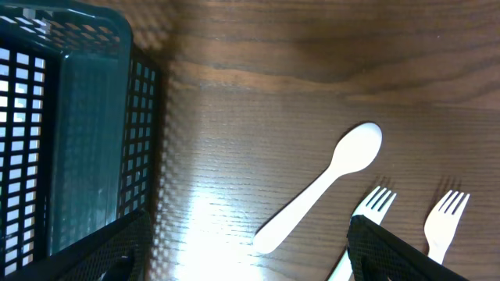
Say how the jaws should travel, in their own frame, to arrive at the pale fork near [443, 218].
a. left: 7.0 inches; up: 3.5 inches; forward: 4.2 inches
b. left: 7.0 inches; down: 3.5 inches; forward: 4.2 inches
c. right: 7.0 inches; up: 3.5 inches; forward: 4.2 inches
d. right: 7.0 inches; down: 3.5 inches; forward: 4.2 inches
d.
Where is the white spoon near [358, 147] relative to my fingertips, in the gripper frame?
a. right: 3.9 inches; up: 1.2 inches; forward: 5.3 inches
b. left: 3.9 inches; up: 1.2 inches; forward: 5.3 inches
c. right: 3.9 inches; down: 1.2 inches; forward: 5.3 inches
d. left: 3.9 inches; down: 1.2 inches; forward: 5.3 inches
c.
